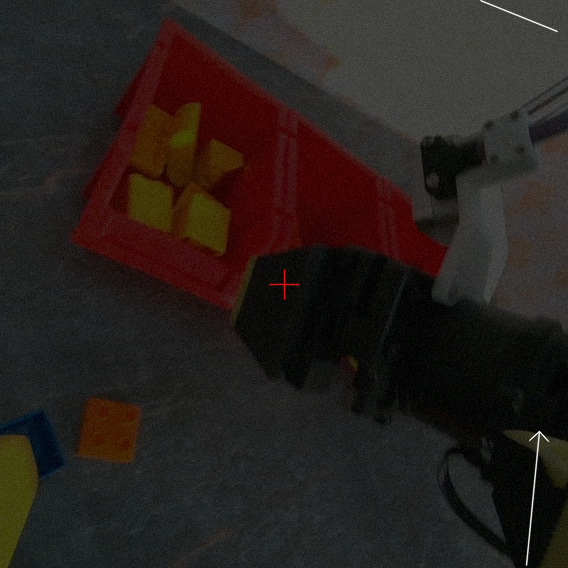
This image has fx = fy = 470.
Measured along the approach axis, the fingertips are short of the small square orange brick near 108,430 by 131 mm.
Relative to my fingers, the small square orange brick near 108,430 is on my left.
